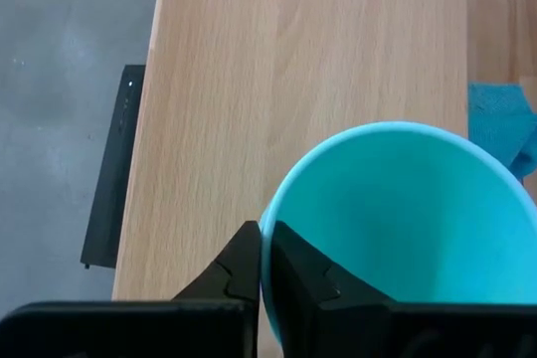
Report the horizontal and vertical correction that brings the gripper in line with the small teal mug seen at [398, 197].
Right 5.3 cm, then up 0.6 cm

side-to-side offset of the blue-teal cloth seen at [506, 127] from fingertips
Right 23.0 cm

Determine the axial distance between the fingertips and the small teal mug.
2.2 cm

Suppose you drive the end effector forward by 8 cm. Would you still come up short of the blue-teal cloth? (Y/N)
Y

